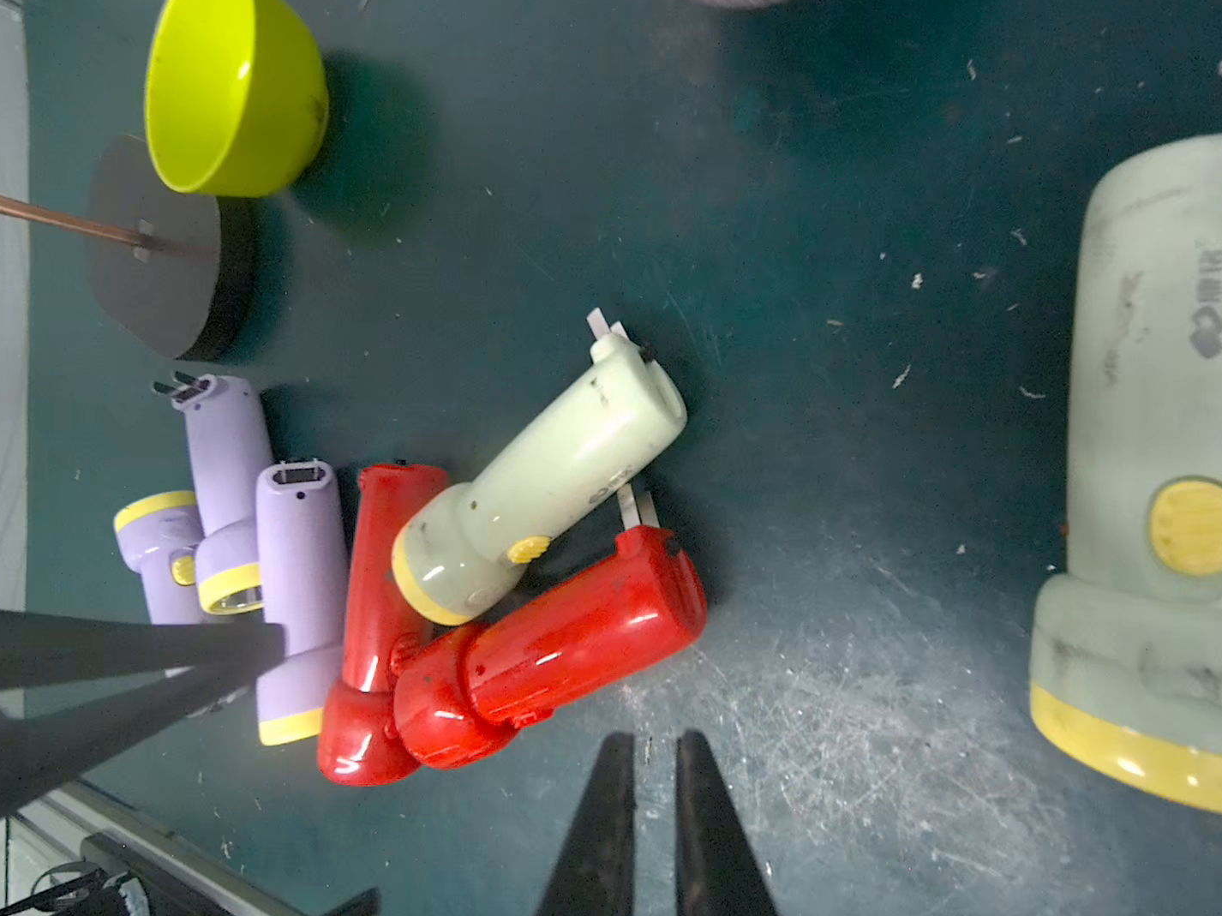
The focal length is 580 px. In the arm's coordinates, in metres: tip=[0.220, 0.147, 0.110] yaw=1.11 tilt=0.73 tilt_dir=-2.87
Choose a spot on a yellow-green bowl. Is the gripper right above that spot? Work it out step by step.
Yellow-green bowl: at (261, 113)
Where the gripper would land: (648, 766)
Error right in the picture ≈ -0.253 m
Error up in the picture ≈ 0.207 m
Picture right, in the arm's axes = (cos(yaw), sin(yaw)) = (cos(1.11), sin(1.11)) = (0.445, 0.896)
Picture up, in the arm's axes = (-sin(yaw), cos(yaw)) = (-0.896, 0.445)
Move = error right × picture right + error up × picture up = -0.253 × (0.445, 0.896) + 0.207 × (-0.896, 0.445) = (-0.298, -0.135) m
Goal = tip + move = (0.220, 0.147) + (-0.298, -0.135) = (-0.078, 0.012) m
Distance to move = √((-0.298)² + (-0.135)²) = 0.327 m
Lined up (within 0.02 m)? 0.327 ≥ 0.02, so no
